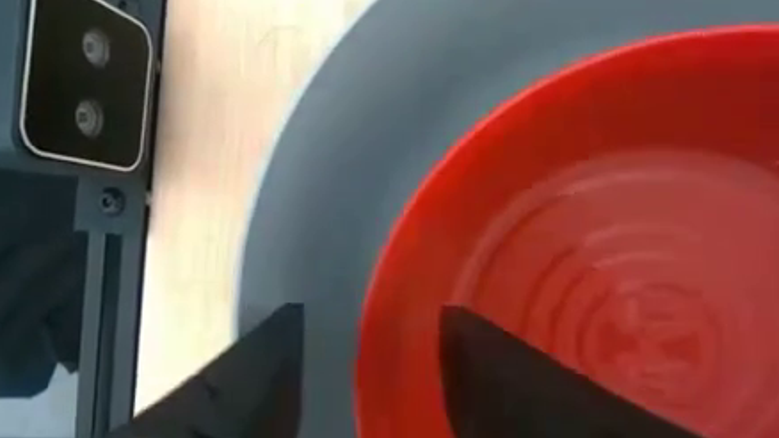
Question: Estimate the distance between the fingertips and the red bowl seen at <653, 276>.
Answer: 0.062 m

Question: Estimate the distance between the fingertips and the larger grey bowl seen at <351, 136>.
Answer: 0.036 m

